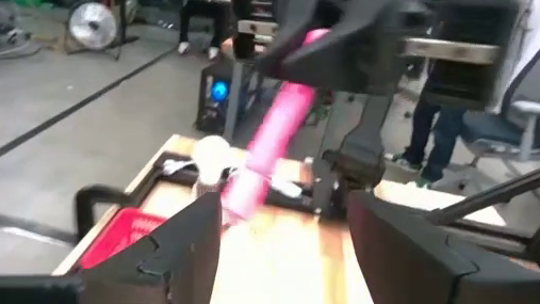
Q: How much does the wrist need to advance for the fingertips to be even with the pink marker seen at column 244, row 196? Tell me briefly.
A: I'd say 5.9 cm.
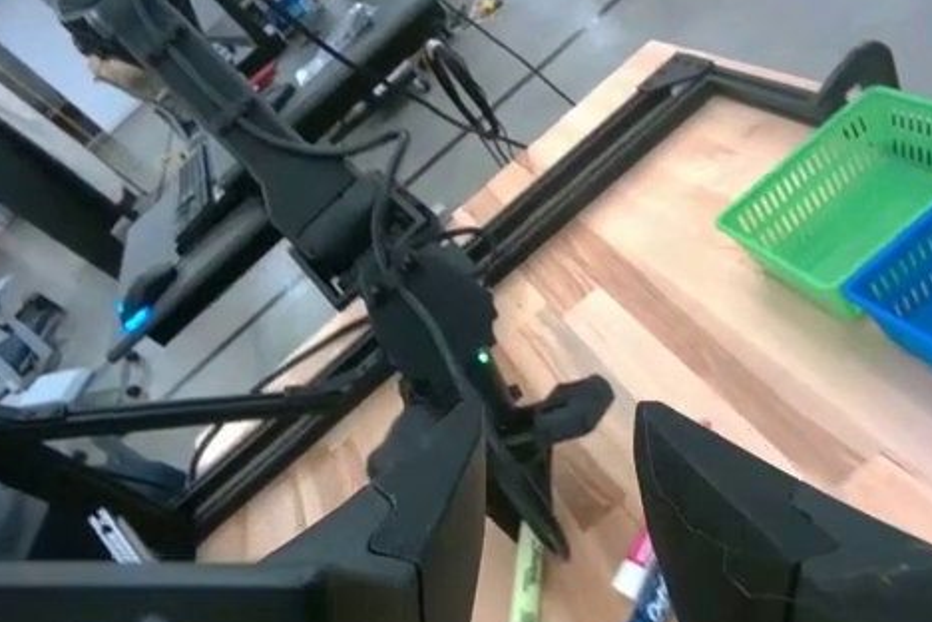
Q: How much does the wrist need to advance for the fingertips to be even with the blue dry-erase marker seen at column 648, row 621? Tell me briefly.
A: I'd say 18.5 cm.
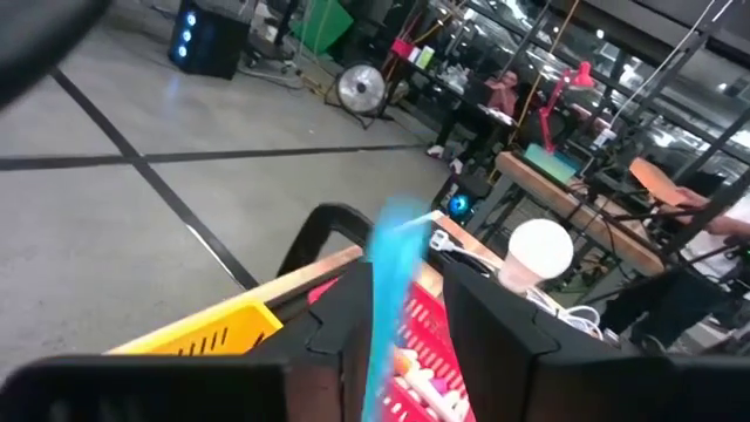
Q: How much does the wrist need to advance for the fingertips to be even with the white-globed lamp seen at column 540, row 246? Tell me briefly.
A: I'd say 22.4 cm.
